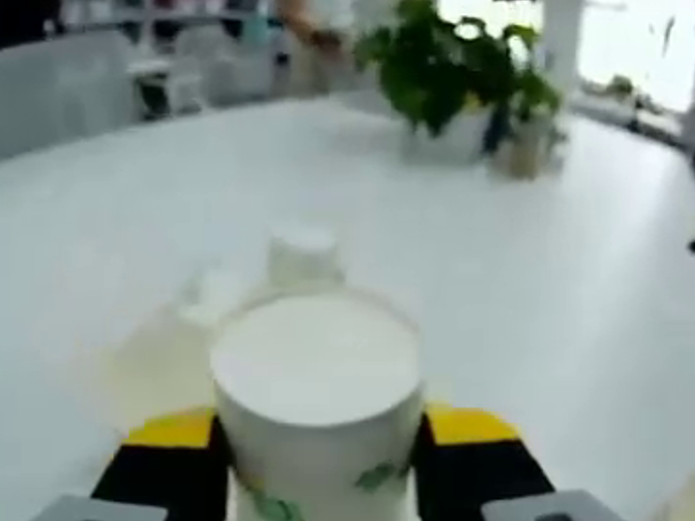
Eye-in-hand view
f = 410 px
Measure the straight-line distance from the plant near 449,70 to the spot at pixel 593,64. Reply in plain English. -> About 483.5 cm, straight-line.
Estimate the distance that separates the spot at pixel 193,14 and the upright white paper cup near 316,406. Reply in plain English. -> Estimated: 544.1 cm.
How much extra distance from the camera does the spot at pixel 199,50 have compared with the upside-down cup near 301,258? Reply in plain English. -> Just about 203.1 cm.
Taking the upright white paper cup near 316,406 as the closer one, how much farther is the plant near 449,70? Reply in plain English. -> My estimate is 52.7 cm.
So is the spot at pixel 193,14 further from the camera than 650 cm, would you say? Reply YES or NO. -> NO.
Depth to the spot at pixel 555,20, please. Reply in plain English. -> The camera is 402.0 cm from the spot at pixel 555,20.
